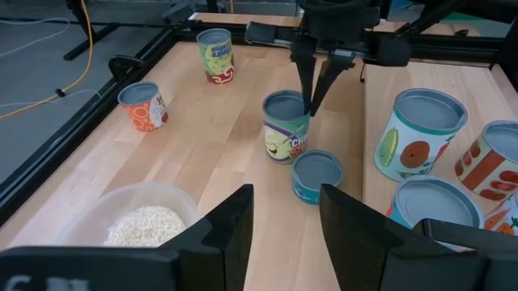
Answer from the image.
Input: If an outpainting tool extended the scene outward past the small teal can near (317, 170), away from the orange can near (141, 100), which border would grow, left or right?
a) right
b) left
Output: a) right
Input: Suppose the planner flips the frame vertically. Which side, left or right, holds the orange can near (141, 100)?
a) right
b) left
Output: b) left
